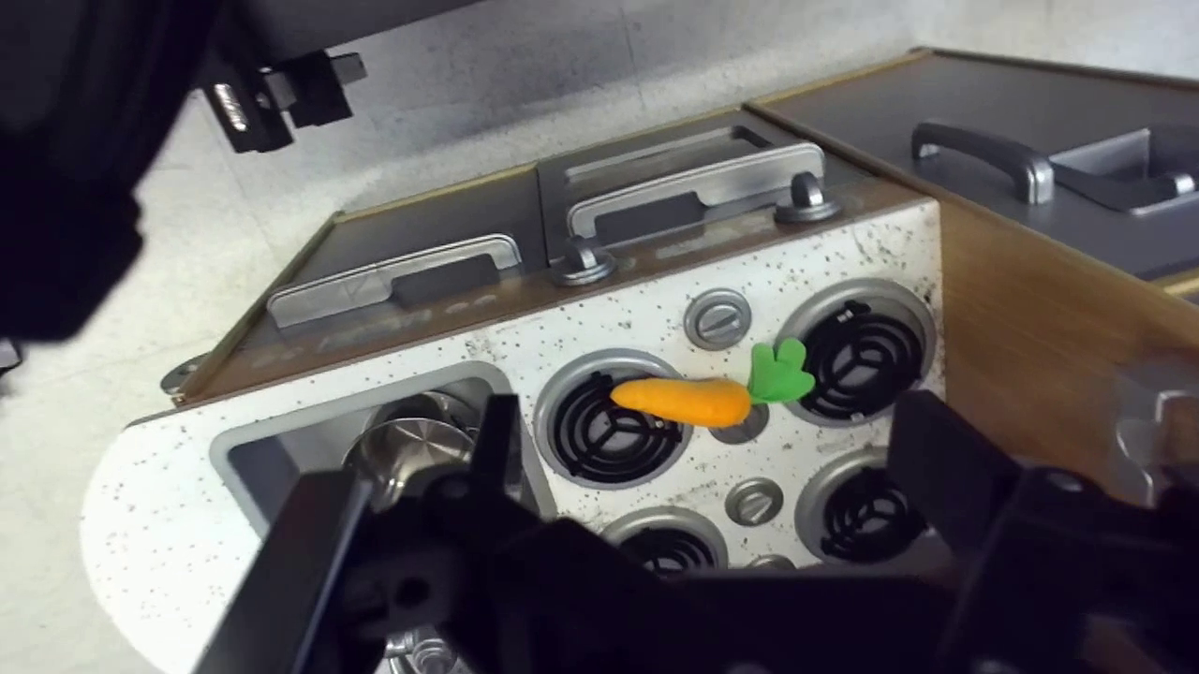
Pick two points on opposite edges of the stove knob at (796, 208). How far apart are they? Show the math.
Real size ≈ 4.0 cm
Opposite edges: (779, 223), (821, 190)
Size in the image = √((821 - 779)² + (223 - 190)²) = 53 px
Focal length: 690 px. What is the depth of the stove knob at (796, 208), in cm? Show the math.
Depth = focal length × real size / size in the image = 690 × 4.0 / 53 = 52.1 cm
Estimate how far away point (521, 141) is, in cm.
105.7
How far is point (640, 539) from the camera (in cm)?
63.5
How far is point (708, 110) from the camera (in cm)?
100.4
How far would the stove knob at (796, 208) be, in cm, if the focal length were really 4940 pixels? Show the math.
Depth = focal length × real size / size in the image = 4940 × 4.0 / 53 = 372.8 cm
